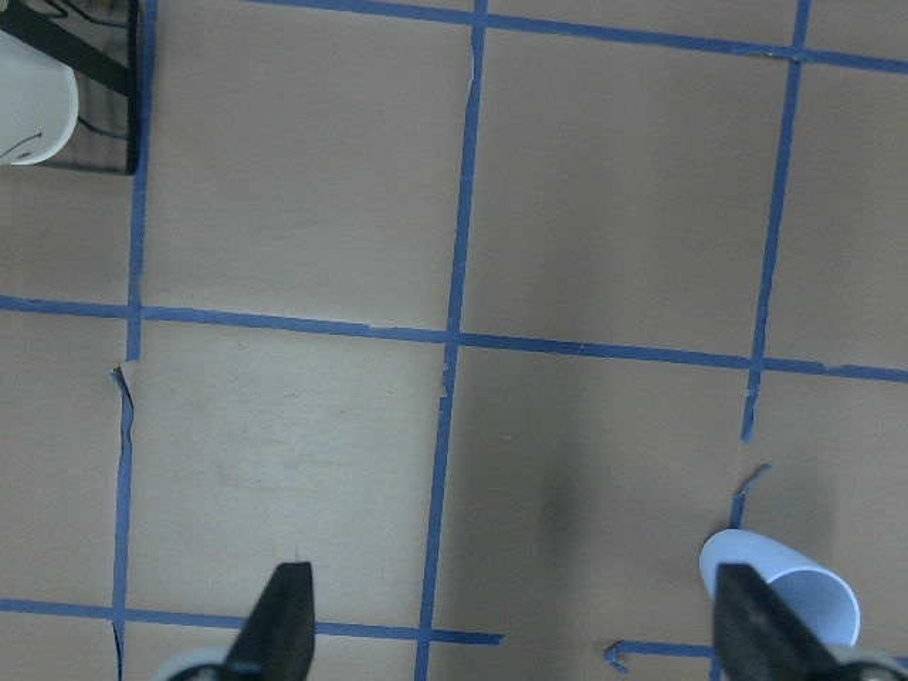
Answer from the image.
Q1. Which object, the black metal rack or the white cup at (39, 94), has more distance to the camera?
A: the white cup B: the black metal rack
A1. B

